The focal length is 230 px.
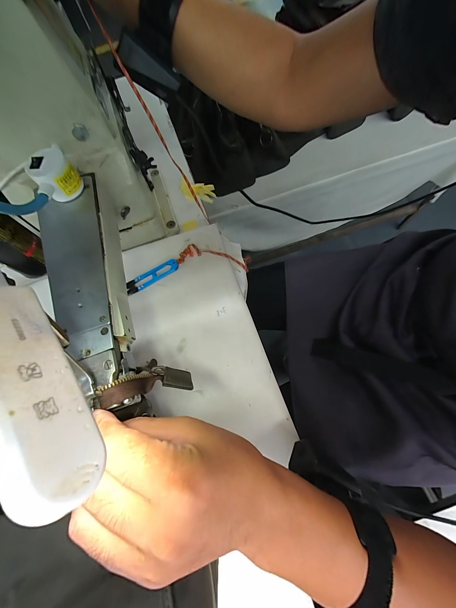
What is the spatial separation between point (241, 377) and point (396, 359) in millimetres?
241

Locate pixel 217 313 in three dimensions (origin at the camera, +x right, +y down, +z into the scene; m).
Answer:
(-0.014, 0.013, 0.329)

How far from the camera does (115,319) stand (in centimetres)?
20.3

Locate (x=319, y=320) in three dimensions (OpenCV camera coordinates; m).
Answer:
(0.184, 0.033, 0.469)

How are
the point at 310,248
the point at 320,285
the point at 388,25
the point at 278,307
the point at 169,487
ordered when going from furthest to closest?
the point at 310,248, the point at 278,307, the point at 320,285, the point at 388,25, the point at 169,487

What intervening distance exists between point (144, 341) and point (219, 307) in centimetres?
11.3

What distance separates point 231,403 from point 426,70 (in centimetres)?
37.4

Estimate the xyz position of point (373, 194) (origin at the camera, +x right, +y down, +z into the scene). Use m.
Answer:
(0.501, -0.377, 0.805)

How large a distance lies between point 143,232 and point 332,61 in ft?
0.972

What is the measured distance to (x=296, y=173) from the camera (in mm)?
673

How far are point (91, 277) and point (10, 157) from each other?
0.539 ft

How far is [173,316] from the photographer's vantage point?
0.332 m

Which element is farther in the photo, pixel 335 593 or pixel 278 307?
pixel 278 307

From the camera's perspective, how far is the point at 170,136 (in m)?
0.460

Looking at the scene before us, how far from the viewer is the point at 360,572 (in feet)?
0.496

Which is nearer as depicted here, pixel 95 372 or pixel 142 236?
pixel 95 372

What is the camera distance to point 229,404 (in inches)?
11.55

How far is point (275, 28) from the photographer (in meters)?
0.259

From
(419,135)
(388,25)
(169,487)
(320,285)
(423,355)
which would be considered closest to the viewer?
(169,487)

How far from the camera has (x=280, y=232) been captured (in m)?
0.787

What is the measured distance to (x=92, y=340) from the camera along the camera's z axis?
0.190m

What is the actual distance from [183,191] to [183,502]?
0.448 meters

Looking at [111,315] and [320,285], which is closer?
[111,315]
